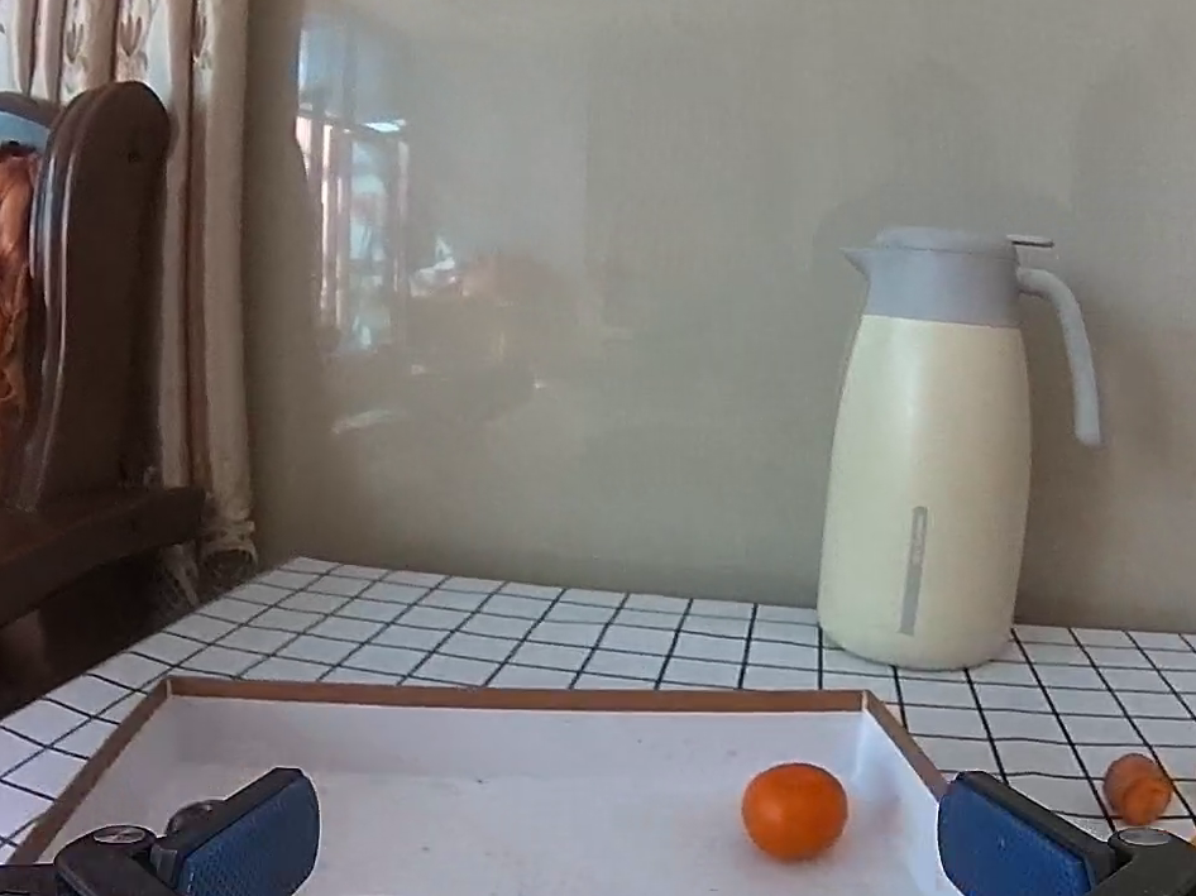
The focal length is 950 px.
To pick up the orange near (795,810), how wide is it across?
A) 10.5 cm
B) 6.7 cm
C) 4.2 cm
-> C)
Can you tell me whether the orange near (795,810) or the tray near (507,707) is closer to the camera?
A) the tray
B) the orange
-> B)
